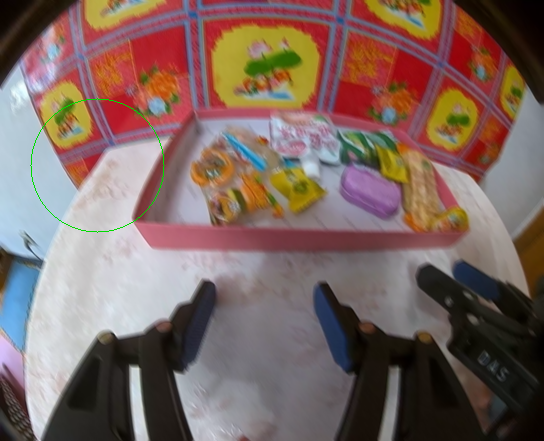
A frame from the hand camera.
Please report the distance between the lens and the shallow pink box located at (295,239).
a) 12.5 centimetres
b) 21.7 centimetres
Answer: a) 12.5 centimetres
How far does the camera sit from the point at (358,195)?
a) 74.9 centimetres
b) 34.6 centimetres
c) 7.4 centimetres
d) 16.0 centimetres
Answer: d) 16.0 centimetres
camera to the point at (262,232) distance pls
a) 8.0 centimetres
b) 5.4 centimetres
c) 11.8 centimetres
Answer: c) 11.8 centimetres
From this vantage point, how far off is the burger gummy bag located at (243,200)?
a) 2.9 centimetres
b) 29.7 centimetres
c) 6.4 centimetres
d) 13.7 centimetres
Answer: d) 13.7 centimetres
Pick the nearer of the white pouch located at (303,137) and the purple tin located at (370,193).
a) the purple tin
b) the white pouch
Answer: a) the purple tin
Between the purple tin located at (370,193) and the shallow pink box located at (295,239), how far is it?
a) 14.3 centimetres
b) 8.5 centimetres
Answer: b) 8.5 centimetres
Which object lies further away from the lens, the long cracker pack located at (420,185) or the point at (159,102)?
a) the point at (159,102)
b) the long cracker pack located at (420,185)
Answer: a) the point at (159,102)
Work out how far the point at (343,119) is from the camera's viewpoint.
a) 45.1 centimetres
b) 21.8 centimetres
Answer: b) 21.8 centimetres
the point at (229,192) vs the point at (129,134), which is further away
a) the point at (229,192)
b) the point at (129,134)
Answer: b) the point at (129,134)
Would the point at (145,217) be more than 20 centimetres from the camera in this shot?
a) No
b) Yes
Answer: a) No
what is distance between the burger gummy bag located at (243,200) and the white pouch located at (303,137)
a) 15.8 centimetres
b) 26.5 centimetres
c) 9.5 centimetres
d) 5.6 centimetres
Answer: c) 9.5 centimetres
